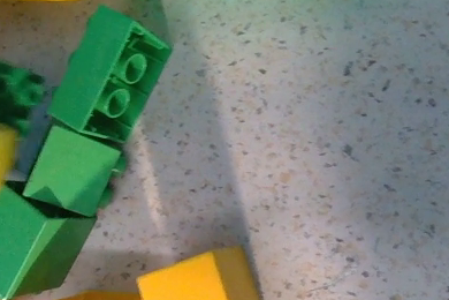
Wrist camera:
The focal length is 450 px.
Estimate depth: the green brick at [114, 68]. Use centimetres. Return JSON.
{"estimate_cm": 18.2}
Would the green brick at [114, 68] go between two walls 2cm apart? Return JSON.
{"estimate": false}
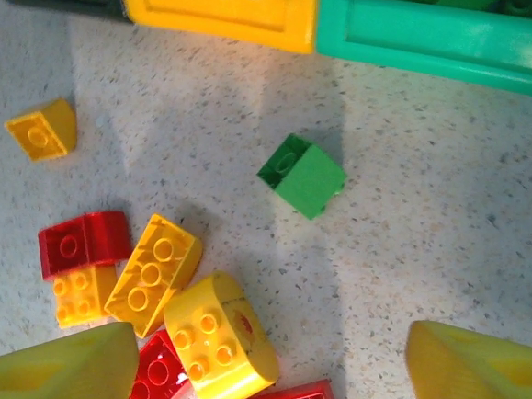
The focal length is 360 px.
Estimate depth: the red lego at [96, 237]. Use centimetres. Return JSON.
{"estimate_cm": 21.9}
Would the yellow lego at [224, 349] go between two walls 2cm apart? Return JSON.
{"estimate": false}
